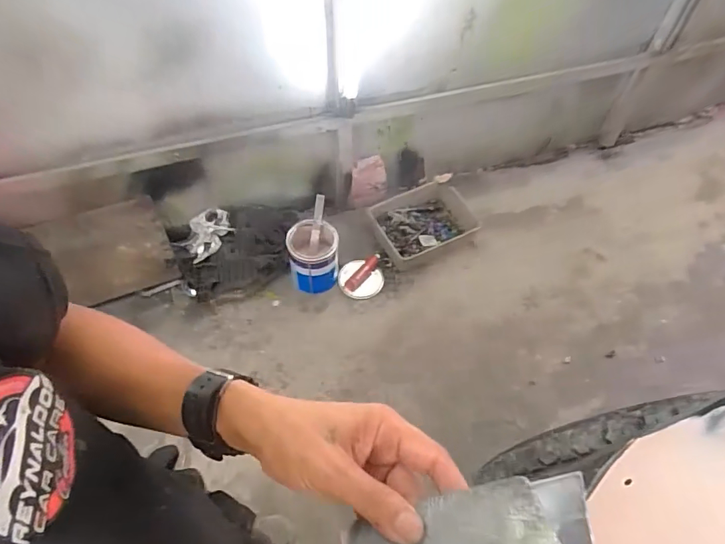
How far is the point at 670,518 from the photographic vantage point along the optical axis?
15.71 inches

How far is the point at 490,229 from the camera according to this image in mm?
2001

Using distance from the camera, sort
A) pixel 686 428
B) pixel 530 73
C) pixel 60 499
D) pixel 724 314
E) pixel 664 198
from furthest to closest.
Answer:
pixel 664 198 → pixel 530 73 → pixel 724 314 → pixel 686 428 → pixel 60 499

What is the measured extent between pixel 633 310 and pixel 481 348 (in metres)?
0.590

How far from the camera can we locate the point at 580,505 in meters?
0.248

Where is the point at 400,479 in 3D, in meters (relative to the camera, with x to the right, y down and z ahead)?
(0.024, 0.136, 0.305)

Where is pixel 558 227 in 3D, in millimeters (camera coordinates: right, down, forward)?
(827, -187, 1976)

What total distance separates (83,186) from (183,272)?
0.454 meters

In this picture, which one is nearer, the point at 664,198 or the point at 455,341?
the point at 455,341

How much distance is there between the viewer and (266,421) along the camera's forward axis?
1.007 feet

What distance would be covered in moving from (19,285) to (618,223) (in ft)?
6.925

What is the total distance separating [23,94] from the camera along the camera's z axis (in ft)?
4.358

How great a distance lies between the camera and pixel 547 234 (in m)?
1.968

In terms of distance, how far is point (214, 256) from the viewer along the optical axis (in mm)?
1736

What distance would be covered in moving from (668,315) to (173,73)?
1.961 metres

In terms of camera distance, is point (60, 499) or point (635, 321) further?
point (635, 321)

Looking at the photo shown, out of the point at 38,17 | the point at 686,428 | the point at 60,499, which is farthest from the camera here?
the point at 38,17

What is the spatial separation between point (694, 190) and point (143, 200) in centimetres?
234.5

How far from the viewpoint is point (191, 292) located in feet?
5.849

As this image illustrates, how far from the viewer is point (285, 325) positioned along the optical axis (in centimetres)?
177.2

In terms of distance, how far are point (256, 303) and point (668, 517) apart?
5.004ft

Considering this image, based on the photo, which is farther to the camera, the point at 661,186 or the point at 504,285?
the point at 661,186

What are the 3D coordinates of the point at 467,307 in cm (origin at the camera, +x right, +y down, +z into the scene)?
(40.1, 13.6, 179.1)
